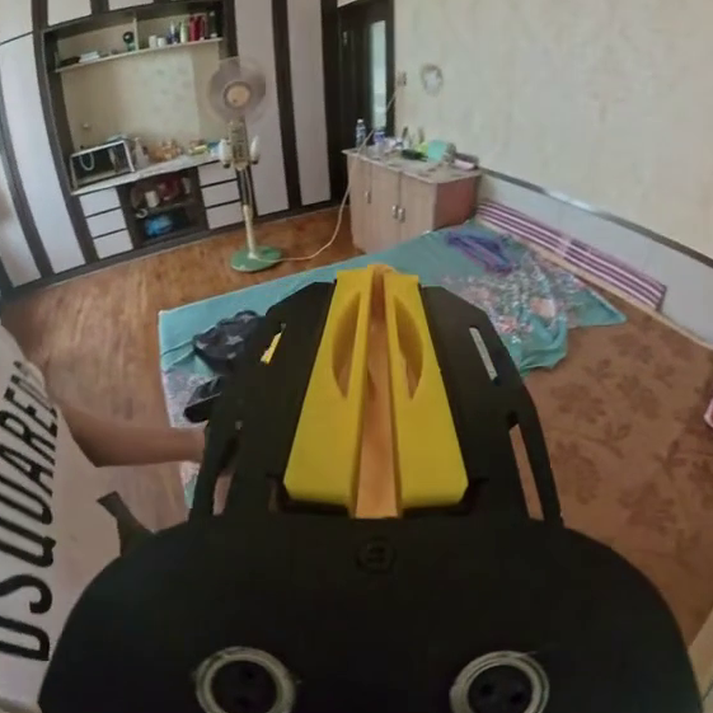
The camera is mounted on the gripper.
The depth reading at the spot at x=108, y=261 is 3.1 m.
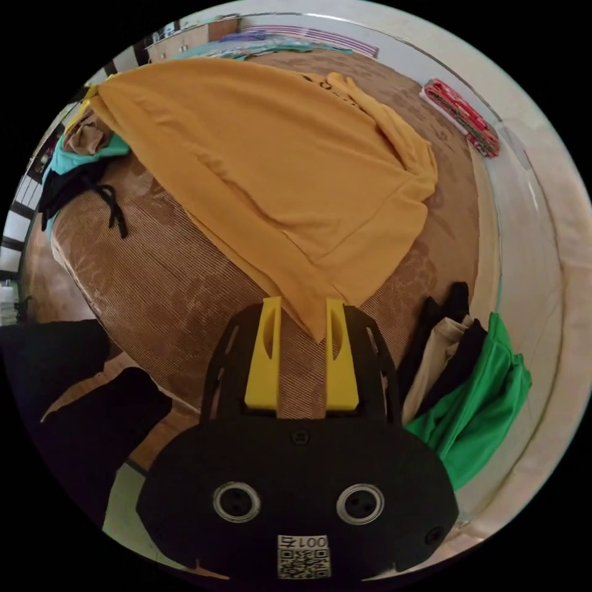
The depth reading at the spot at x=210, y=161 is 0.2 m.
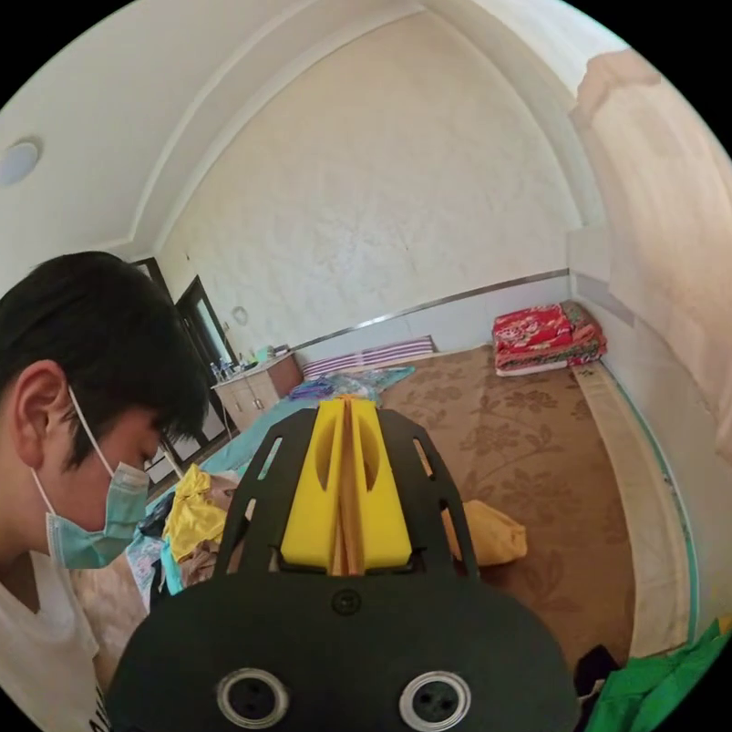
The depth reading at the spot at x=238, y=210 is 2.2 m.
